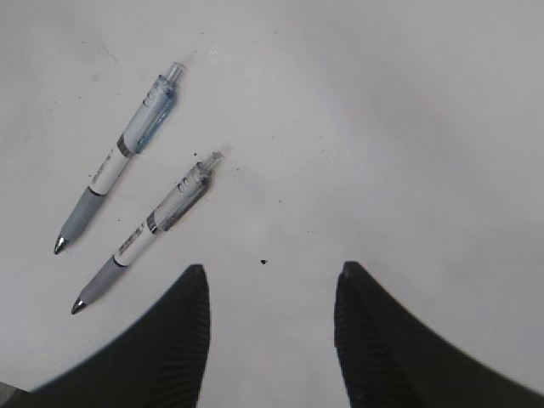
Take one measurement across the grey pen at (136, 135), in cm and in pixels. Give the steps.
Real span ≈ 14.5 cm
Opposite edges: (63, 248), (182, 65)
Span in pixels = √((182 − 63)² + (248 − 65)²) = 218 px
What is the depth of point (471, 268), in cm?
22.5
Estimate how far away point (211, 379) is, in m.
0.27
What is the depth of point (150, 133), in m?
0.26
